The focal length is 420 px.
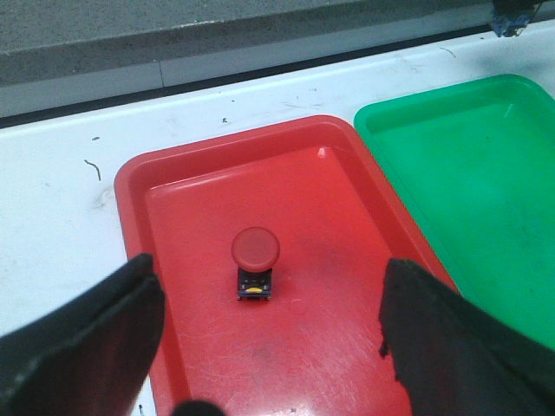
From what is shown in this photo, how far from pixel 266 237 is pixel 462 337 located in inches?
10.17

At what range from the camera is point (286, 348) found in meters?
0.357

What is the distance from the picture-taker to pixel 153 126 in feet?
1.651

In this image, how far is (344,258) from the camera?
0.411m

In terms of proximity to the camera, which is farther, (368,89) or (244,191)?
(368,89)

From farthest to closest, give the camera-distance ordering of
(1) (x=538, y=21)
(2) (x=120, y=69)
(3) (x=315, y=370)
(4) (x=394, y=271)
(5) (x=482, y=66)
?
1. (1) (x=538, y=21)
2. (5) (x=482, y=66)
3. (2) (x=120, y=69)
4. (3) (x=315, y=370)
5. (4) (x=394, y=271)

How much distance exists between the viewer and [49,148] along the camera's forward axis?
1.551 ft

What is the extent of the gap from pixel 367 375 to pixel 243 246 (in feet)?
0.485

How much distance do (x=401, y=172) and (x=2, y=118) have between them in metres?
0.458

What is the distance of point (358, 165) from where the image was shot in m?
0.454

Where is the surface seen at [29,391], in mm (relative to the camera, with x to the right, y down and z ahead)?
(-35, 29, 61)

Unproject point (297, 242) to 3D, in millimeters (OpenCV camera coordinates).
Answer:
(19, 53, 419)

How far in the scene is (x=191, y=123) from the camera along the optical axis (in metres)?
0.511

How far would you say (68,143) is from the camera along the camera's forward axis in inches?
18.85

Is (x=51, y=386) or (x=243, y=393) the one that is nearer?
(x=51, y=386)

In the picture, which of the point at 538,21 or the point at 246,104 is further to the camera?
the point at 538,21

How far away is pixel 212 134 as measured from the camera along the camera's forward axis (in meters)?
0.502

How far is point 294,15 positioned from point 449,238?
305mm

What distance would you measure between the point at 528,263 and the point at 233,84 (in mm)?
394

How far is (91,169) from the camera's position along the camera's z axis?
460mm

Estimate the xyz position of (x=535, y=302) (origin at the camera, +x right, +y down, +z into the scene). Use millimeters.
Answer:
(238, 105, 396)

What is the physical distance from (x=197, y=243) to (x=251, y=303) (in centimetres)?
8.0

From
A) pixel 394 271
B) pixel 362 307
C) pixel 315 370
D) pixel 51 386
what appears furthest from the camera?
pixel 362 307
